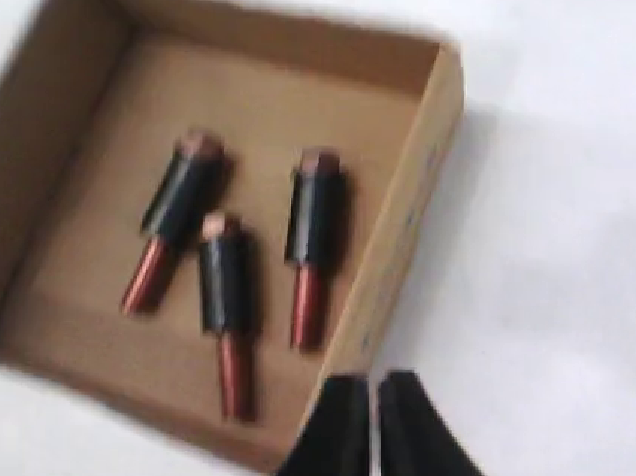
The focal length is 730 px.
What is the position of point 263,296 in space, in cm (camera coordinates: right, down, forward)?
(-2.2, 2.3, 29.7)

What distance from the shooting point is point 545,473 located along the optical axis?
23.6 centimetres

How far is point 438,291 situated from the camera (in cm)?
26.0

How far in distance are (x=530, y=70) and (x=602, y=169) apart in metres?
0.047

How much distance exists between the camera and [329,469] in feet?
0.289

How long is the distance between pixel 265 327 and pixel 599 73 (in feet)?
0.527

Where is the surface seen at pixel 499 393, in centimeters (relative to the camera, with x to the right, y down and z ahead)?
(6.1, 5.2, 24.5)

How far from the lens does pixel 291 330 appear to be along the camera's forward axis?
0.938 ft

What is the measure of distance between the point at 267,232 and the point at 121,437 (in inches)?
3.71

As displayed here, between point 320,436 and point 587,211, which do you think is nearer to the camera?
point 320,436

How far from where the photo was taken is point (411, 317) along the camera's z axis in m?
0.262

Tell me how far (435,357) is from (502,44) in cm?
12.3

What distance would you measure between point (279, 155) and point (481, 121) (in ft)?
0.290

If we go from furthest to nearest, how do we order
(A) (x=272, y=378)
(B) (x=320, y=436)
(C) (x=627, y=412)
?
(A) (x=272, y=378), (C) (x=627, y=412), (B) (x=320, y=436)

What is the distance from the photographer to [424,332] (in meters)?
0.258

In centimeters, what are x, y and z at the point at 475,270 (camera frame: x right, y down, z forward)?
(5.6, 1.2, 25.8)

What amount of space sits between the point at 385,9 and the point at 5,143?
6.60 inches

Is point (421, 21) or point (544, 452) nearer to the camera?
point (544, 452)

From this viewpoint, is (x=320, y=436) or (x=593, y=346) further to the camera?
(x=593, y=346)

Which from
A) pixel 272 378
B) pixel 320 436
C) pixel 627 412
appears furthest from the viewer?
pixel 272 378

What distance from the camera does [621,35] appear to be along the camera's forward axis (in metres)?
0.266

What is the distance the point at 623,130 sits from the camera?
0.842 feet

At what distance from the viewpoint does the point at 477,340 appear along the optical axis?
251 millimetres
